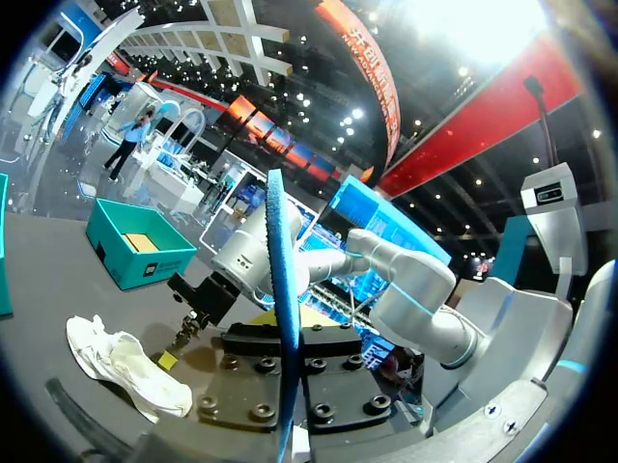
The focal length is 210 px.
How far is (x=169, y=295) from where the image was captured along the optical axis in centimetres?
58.1

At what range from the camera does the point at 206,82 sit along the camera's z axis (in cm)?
607.8

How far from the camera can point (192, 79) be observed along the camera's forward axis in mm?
5963

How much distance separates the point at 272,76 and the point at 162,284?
686.6cm

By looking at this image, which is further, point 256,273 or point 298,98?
point 298,98

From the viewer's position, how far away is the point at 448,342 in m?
0.301

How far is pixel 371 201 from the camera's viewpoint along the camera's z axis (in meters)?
2.362

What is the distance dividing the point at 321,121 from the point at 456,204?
5.323 m

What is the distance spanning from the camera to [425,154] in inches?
174.44

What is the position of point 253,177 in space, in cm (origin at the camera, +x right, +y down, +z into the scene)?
(-156.3, -173.6, 632.7)

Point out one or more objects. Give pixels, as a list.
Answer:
- insole (281, 290)
- shoe (126, 362)

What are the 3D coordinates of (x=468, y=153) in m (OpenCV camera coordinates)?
(3.882, -1.791, 3.315)

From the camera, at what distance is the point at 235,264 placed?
319mm

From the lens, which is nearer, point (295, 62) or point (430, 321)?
point (430, 321)

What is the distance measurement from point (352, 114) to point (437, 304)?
5.792 m

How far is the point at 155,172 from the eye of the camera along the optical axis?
420.9cm

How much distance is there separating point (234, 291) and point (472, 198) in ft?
22.944
